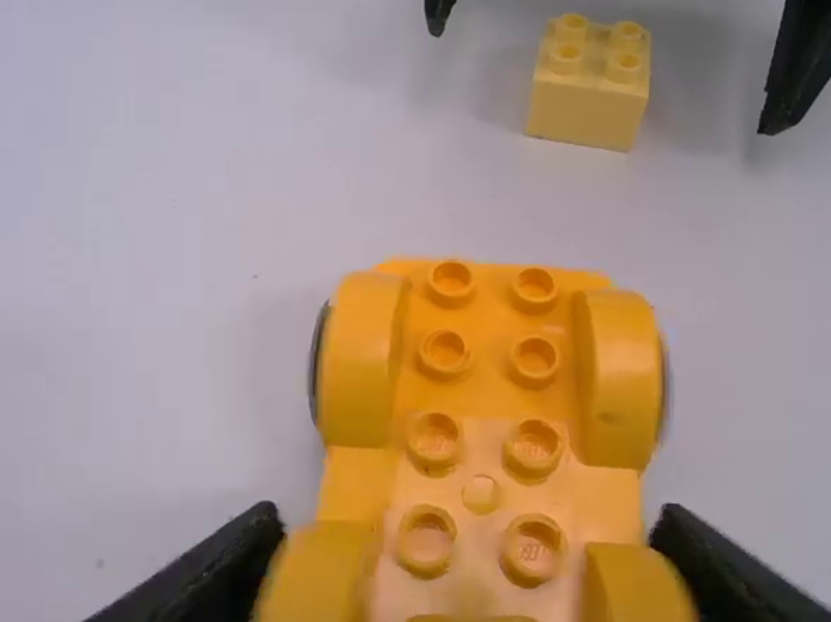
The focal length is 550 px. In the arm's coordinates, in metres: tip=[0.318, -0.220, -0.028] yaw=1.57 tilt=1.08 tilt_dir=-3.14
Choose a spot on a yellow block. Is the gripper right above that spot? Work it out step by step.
Yellow block: pixel (590, 75)
Going straight down, the gripper lands at: (466, 533)
Error right in the image ≈ 0.036 m
Error up in the image ≈ 0.120 m
Image right, in the arm's axes = (cos(yaw), sin(yaw)) = (cos(1.57), sin(1.57)) = (0.001, 1.000)
Image up, in the arm's axes = (-sin(yaw), cos(yaw)) = (-1.000, 0.001)
Move = error right × image right + error up × image up = 0.036 × (0.001, 1.000) + 0.120 × (-1.000, 0.001) = (-0.120, 0.036) m
New position = tip + move = (0.318, -0.220) + (-0.120, 0.036) = (0.198, -0.184) m
Distance to move = √((-0.120)² + 0.036²) = 0.125 m
Lined up (within 0.02 m)? 0.125 ≥ 0.02, so no
